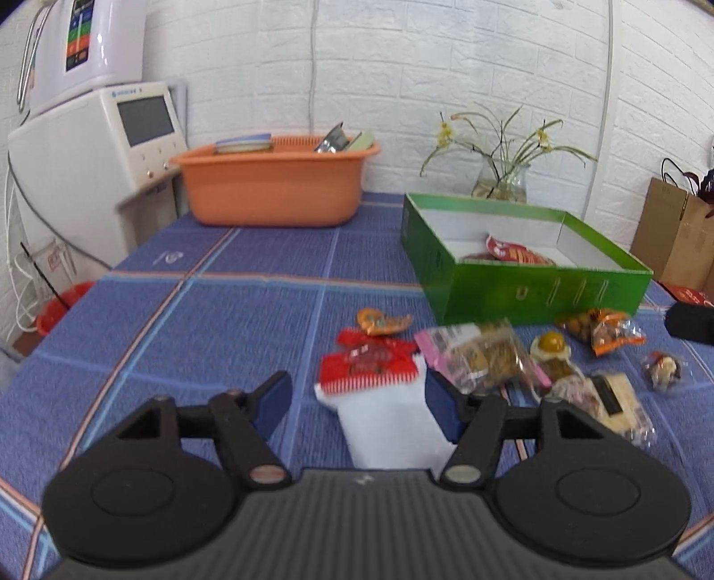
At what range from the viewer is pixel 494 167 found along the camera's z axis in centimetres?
54.1

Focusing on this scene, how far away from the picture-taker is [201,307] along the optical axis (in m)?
0.302

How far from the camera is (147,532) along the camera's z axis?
36mm

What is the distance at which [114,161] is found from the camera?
41.3 cm

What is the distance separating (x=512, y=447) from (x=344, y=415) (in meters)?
0.114

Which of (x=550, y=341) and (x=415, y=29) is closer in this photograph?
(x=550, y=341)

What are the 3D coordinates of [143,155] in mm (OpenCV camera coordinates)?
(-411, -260, 463)

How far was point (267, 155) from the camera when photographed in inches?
15.28

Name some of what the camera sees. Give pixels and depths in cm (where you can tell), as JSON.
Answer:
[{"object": "blue checked worktop", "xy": [250, 312], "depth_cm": 30.2}, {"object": "pink-edged clear bag", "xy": [483, 356]}, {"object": "orange basin", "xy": [276, 187], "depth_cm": 42.7}, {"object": "small wrapped sweet", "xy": [666, 367]}, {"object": "orange packet", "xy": [602, 328], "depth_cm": 25.6}, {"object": "yellow-topped sweet", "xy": [551, 345], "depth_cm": 26.3}]

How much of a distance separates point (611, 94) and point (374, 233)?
673mm

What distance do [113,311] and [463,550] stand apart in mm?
378

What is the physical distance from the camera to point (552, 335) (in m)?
0.269

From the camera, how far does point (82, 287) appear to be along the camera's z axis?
52.2 cm

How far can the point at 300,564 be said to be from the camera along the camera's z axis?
0.122 ft

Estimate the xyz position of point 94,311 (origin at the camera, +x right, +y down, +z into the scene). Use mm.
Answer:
(-303, 16, 276)

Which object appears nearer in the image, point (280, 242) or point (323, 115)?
point (280, 242)

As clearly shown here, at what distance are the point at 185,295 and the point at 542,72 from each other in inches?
30.31

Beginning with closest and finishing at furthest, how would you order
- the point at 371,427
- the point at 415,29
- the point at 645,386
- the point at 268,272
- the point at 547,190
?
the point at 371,427, the point at 645,386, the point at 268,272, the point at 415,29, the point at 547,190
